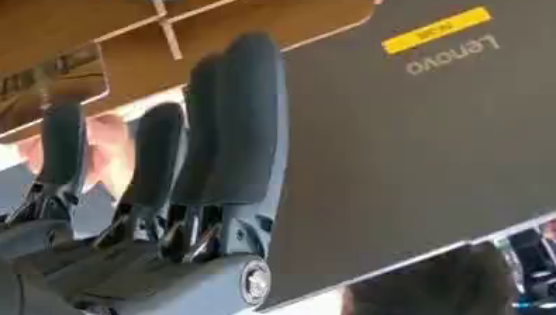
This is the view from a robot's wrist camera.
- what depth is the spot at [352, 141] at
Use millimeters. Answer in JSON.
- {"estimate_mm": 391}
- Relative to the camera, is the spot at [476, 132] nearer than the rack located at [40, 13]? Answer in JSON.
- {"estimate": false}
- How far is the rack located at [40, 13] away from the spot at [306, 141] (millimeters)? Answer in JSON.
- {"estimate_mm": 192}
